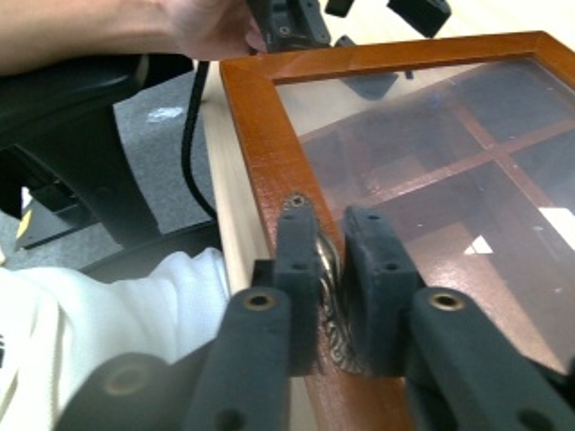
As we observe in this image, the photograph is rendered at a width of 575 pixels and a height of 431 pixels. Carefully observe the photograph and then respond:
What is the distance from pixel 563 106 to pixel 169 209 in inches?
51.56

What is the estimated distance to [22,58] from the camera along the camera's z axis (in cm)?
35.3

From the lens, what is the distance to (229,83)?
0.666ft

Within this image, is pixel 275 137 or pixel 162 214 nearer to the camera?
pixel 275 137

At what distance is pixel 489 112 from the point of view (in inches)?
8.10

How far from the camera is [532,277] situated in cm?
14.6

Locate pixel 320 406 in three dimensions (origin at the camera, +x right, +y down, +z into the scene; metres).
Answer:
(0.008, 0.043, 0.088)

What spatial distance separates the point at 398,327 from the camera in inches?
3.18

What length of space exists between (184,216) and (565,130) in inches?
49.40

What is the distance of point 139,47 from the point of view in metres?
0.34

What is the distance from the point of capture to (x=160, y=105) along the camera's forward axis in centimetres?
179.0

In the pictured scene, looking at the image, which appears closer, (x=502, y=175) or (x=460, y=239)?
(x=460, y=239)

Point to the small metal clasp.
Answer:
(327, 270)

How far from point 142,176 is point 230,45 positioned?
1.31 metres

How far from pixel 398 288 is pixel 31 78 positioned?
413 mm

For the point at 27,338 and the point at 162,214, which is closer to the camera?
the point at 27,338

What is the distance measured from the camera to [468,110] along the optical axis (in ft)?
0.68

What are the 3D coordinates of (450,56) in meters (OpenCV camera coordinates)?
(0.093, -0.091, 0.221)
